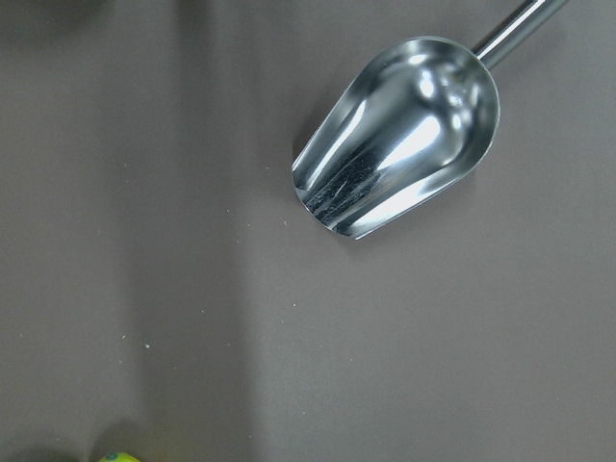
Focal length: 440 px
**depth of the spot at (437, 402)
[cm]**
34.8 centimeters.

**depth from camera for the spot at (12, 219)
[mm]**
336 millimeters.

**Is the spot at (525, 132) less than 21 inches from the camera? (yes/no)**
Yes.

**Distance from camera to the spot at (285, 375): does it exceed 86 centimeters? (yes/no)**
No.

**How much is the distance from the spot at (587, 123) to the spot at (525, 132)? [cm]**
4.6 centimeters.

